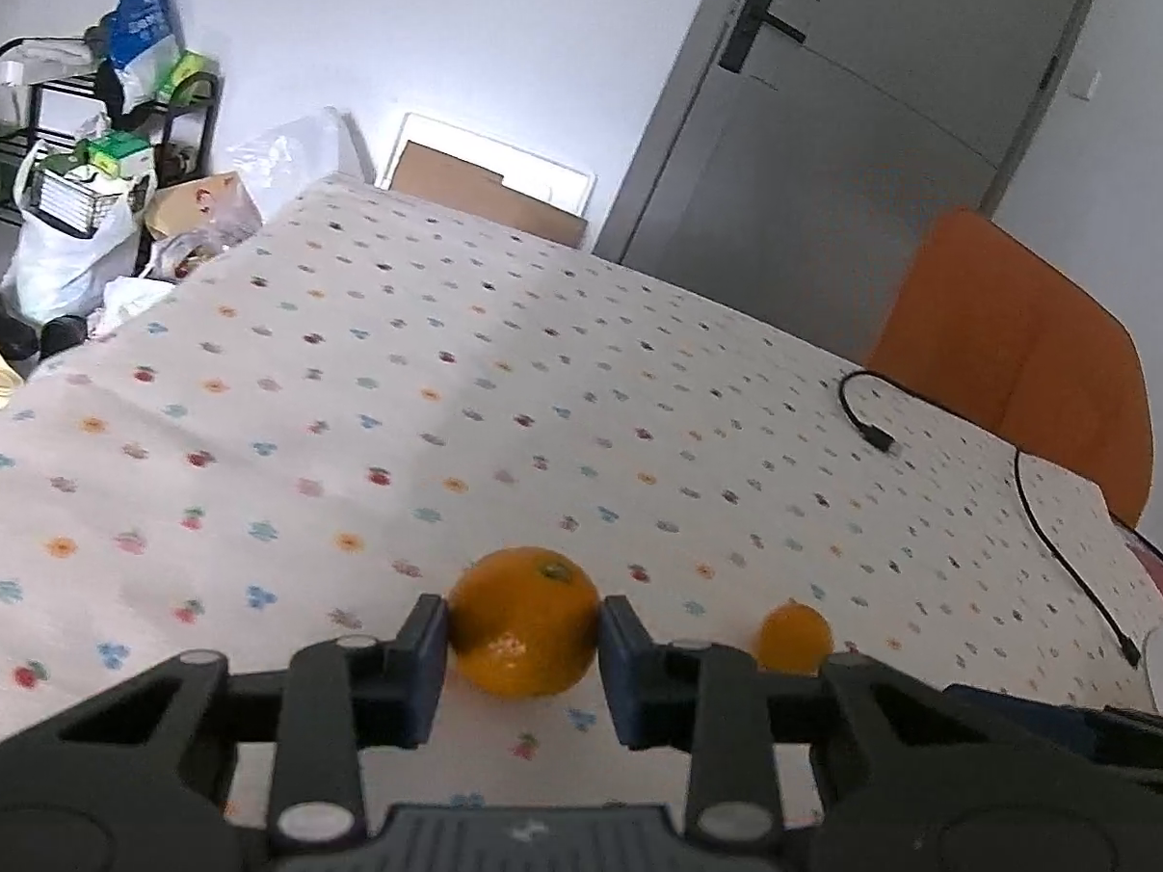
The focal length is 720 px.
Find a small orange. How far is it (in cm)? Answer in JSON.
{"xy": [521, 609], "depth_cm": 14.4}
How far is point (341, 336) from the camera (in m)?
0.283
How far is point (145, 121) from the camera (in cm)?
136.2
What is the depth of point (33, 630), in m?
0.135
